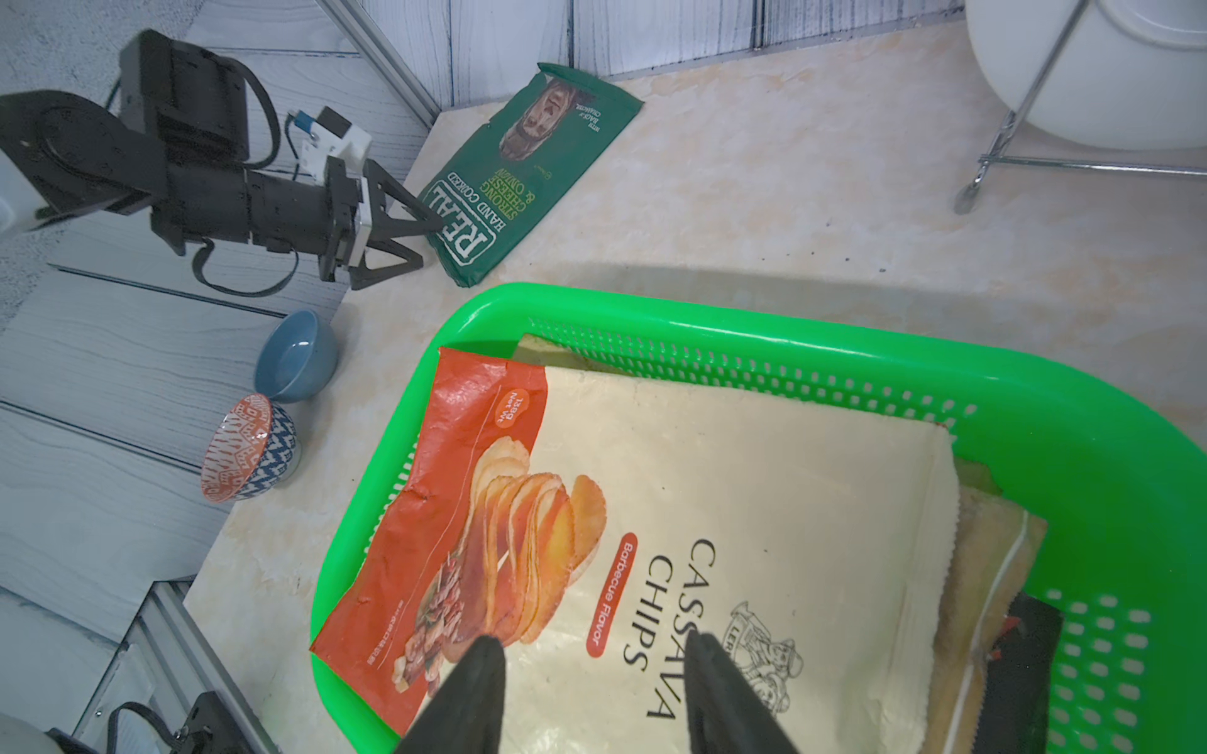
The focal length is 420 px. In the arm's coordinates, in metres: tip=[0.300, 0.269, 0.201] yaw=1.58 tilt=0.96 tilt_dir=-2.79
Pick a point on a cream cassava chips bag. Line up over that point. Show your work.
Cream cassava chips bag: at (610, 511)
Where the gripper would land: (736, 620)
Error right in the picture ~ -0.037 m
Error up in the picture ~ 0.045 m
Picture right, in the arm's axes = (cos(yaw), sin(yaw)) = (cos(1.58), sin(1.58)) = (-0.009, 1.000)
Picture up, in the arm's axes = (-sin(yaw), cos(yaw)) = (-1.000, -0.009)
Move = error right * picture right + error up * picture up = -0.037 * (-0.009, 1.000) + 0.045 * (-1.000, -0.009) = (-0.045, -0.037) m
New position = tip + move = (0.300, 0.269) + (-0.045, -0.037) = (0.255, 0.232) m
Length of the move = sqrt((-0.045)**2 + (-0.037)**2) = 0.058 m
Lined up already (within 0.02 m)? 0.058 >= 0.02, so no
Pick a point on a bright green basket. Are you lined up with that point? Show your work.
Bright green basket: at (1079, 451)
Where the gripper would land: (736, 620)
Error right in the picture ~ 0.136 m
Error up in the picture ~ 0.054 m
Picture right, in the arm's axes = (cos(yaw), sin(yaw)) = (cos(1.58), sin(1.58)) = (-0.009, 1.000)
Picture up, in the arm's axes = (-sin(yaw), cos(yaw)) = (-1.000, -0.009)
Move = error right * picture right + error up * picture up = 0.136 * (-0.009, 1.000) + 0.054 * (-1.000, -0.009) = (-0.055, 0.136) m
New position = tip + move = (0.300, 0.269) + (-0.055, 0.136) = (0.245, 0.405) m
Length of the move = sqrt((-0.055)**2 + 0.136**2) = 0.147 m
Lined up (within 0.02 m)? 0.147 >= 0.02, so no
